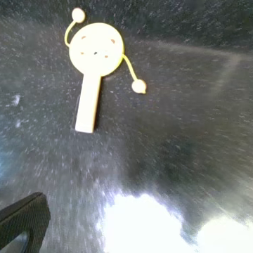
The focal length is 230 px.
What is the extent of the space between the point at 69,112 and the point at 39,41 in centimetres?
7.5

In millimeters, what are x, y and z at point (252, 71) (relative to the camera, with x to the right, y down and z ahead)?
(110, -48, 188)

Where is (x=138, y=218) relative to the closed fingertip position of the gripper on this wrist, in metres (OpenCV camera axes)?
(-0.004, 0.047, 0.098)

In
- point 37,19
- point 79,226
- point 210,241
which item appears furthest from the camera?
point 37,19

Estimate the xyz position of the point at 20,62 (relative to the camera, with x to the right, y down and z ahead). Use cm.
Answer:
(-9.9, -6.1, 23.3)

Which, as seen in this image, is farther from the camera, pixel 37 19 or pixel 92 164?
pixel 37 19

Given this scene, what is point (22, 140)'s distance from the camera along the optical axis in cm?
22.4

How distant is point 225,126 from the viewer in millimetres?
188

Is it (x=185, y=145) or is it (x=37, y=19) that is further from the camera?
(x=37, y=19)

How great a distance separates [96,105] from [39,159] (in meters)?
0.074

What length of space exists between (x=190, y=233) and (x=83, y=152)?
11.6 centimetres

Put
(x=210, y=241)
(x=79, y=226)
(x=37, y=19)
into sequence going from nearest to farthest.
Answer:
(x=210, y=241) → (x=79, y=226) → (x=37, y=19)

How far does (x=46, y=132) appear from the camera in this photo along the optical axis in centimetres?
22.1

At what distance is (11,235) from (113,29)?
0.180 m

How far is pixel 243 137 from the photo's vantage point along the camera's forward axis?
0.184 metres

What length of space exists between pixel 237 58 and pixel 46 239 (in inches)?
9.09

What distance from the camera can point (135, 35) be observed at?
0.212m

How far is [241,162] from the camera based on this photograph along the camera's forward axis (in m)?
0.183

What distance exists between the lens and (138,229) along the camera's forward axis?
0.195 meters

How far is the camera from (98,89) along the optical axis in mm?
203

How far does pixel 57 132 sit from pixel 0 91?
0.070 meters

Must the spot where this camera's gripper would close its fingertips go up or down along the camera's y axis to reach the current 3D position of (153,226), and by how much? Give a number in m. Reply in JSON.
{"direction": "down", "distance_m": 0.053}

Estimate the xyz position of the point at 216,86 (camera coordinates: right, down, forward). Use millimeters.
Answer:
(79, -35, 193)

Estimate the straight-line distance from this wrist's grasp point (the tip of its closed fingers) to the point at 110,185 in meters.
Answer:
0.111

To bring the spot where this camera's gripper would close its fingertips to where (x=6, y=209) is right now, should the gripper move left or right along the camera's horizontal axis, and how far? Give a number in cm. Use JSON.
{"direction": "left", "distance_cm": 5.4}

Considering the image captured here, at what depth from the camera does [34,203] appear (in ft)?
0.300

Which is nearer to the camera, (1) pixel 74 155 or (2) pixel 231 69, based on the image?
(2) pixel 231 69
